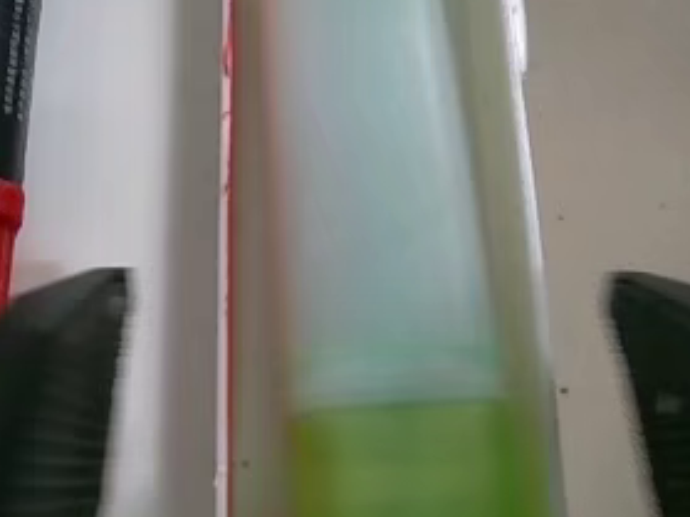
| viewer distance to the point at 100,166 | 13 centimetres |
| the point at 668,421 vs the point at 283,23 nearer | The point at 668,421 |
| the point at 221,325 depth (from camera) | 12 centimetres |
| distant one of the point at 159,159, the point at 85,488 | The point at 159,159 |
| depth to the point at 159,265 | 13 centimetres |
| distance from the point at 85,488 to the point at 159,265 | 4 centimetres |
